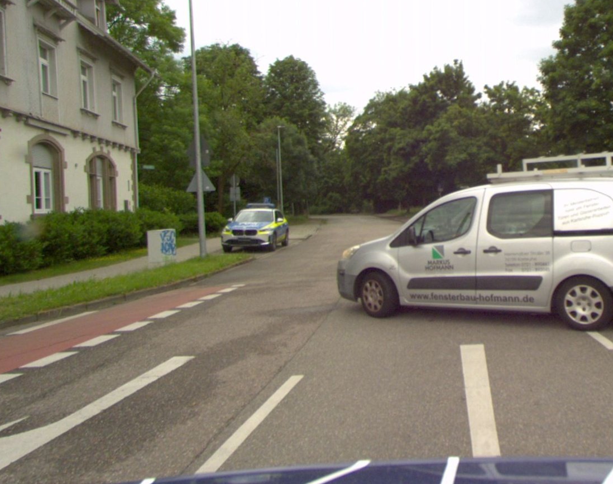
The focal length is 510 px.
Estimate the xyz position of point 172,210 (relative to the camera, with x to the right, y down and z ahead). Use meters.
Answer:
(-6.95, -1.93, 32.79)

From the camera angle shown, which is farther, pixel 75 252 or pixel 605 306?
pixel 75 252

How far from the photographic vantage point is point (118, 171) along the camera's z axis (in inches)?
1066

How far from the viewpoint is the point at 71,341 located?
8.11 metres

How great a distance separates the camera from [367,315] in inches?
271

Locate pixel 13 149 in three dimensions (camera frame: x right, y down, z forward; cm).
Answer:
(-852, -300, 1904)

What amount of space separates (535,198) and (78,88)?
70.8 ft

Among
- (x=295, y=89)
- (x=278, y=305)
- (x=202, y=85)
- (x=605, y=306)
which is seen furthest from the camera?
(x=295, y=89)

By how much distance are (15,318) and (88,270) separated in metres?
6.84

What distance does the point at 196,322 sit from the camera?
27.8ft

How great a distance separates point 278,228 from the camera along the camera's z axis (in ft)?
68.2

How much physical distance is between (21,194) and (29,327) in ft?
37.3

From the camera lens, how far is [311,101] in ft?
215

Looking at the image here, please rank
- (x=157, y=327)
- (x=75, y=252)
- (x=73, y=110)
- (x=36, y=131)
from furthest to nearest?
1. (x=73, y=110)
2. (x=36, y=131)
3. (x=75, y=252)
4. (x=157, y=327)

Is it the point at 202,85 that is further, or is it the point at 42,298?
the point at 202,85

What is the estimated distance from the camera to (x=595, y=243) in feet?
15.6

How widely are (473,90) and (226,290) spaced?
37.1 metres

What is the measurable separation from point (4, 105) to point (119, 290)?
32.9ft

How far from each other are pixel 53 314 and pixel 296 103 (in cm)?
5509

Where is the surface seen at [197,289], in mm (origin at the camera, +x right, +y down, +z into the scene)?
(-2138, 1015, 12672)

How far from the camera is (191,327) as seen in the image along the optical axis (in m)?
8.26

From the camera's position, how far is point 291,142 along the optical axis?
53124 millimetres

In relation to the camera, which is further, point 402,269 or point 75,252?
point 75,252
